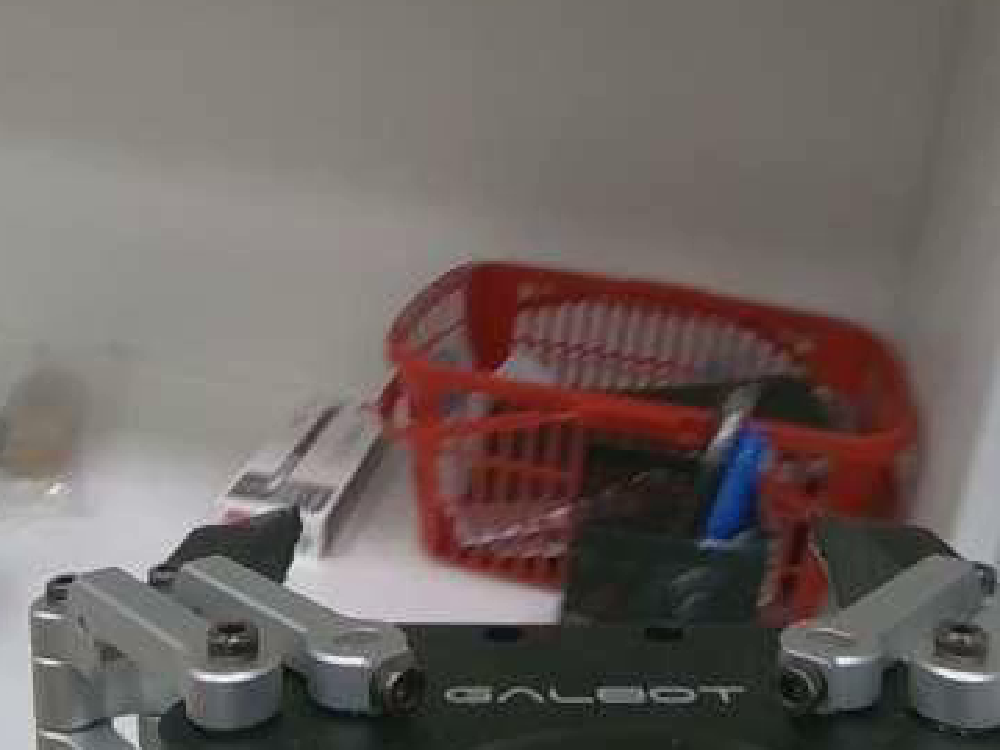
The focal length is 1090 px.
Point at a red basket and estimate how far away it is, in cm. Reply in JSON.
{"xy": [501, 440], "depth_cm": 50.5}
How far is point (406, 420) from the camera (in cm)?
53.2
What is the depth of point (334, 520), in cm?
55.7
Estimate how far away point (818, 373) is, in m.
0.623
